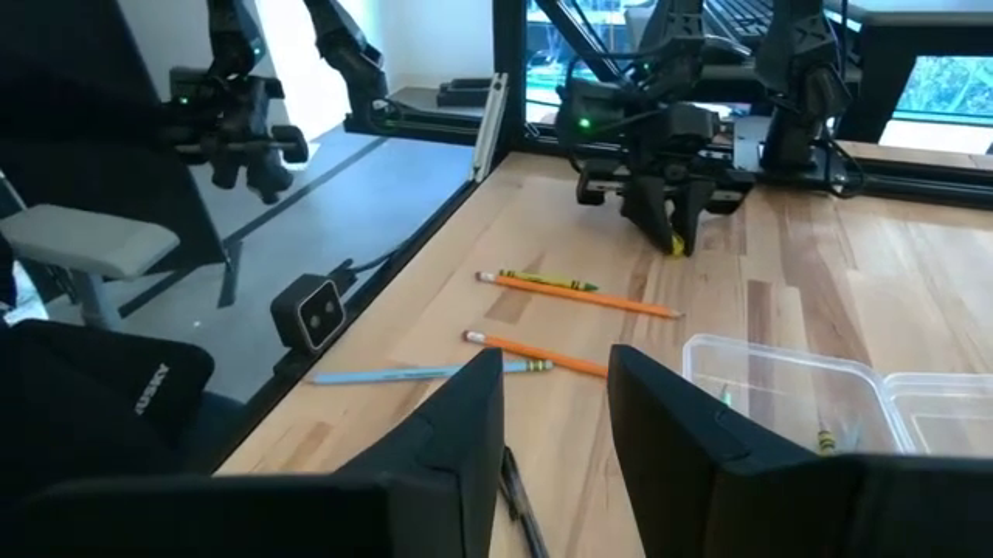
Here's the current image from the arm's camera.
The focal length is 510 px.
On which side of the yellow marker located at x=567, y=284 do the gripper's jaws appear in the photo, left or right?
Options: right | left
left
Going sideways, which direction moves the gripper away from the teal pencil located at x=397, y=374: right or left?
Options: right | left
right
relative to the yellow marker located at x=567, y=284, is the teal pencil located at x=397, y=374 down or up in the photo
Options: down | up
down
